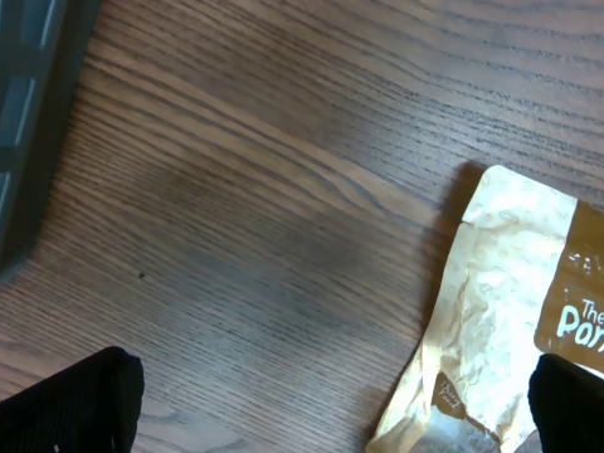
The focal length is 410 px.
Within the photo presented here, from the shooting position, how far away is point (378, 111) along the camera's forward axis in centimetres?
18.9

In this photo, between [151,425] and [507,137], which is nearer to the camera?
[507,137]

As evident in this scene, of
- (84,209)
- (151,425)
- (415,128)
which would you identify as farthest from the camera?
(151,425)

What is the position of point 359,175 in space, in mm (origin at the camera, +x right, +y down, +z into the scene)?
(28, -24, 195)

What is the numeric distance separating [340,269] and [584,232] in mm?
111

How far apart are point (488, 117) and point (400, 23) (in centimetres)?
5.9

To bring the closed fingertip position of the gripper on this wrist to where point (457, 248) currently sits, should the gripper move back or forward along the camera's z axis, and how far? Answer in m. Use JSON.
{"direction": "forward", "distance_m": 0.077}

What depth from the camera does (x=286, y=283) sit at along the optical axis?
8.25 inches

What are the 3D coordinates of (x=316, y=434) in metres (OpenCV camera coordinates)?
(0.008, 0.116, 0.226)

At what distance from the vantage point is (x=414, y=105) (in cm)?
18.6

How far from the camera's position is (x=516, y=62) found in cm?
17.8

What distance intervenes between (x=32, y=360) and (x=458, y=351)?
0.23m

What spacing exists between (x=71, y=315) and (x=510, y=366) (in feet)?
0.72

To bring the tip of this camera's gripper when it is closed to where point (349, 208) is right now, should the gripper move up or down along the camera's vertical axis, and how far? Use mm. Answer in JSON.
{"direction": "up", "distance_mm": 43}

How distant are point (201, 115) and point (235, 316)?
0.335 feet

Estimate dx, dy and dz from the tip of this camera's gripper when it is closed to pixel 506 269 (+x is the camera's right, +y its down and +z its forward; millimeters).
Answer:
(80, -16, 71)

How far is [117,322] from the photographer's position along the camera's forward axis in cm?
22.3

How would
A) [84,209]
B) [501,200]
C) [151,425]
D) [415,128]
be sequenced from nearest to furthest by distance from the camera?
[501,200] < [415,128] < [84,209] < [151,425]

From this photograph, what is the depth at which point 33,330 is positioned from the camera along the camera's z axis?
22.8 cm

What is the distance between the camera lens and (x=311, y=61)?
0.614 feet

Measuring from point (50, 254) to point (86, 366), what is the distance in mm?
161

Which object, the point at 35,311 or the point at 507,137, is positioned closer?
the point at 507,137

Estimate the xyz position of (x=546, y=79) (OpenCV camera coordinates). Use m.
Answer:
(0.112, -0.067, 0.178)

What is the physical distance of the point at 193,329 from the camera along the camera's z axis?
22.0cm

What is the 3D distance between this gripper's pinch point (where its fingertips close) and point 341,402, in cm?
14.0

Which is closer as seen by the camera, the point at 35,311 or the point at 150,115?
the point at 150,115

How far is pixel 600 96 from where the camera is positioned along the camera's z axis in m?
0.18
